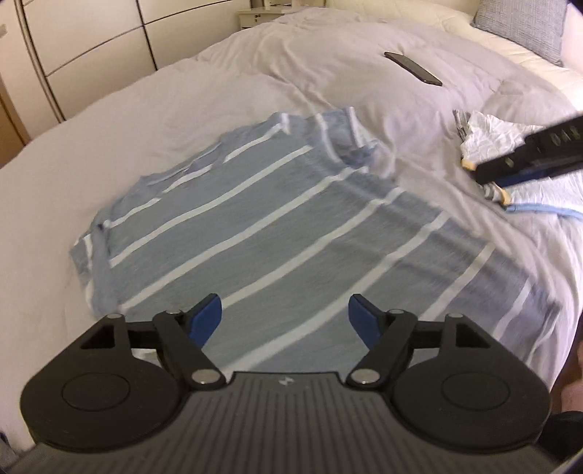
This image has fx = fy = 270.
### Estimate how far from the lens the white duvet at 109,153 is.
About 48.8 centimeters

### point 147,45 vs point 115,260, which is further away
Point 147,45

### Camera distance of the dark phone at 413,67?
About 53.0 centimeters

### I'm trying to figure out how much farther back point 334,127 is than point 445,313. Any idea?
About 21.4 centimeters

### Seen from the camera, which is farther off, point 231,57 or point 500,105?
Point 231,57

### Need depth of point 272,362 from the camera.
About 24.3 centimeters

